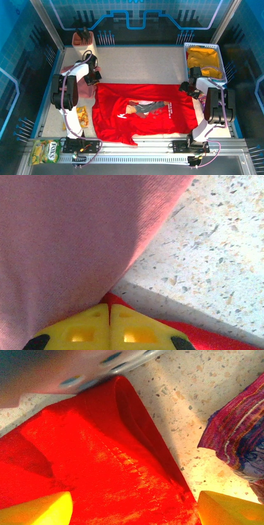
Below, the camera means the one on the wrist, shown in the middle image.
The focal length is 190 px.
(1) Robot self-check: advance 2.4 cm in gripper direction; still short of the red t-shirt seen at column 225, row 346?
Solution: no
(2) What's the sideways correction so the jaws line up with the red t-shirt seen at column 225, row 346?
Solution: 7.3 cm right
(3) In the wrist image, what vertical offset does the red t-shirt seen at column 225, row 346 have from the end effector's pointing axis?
Solution: 3.8 cm down
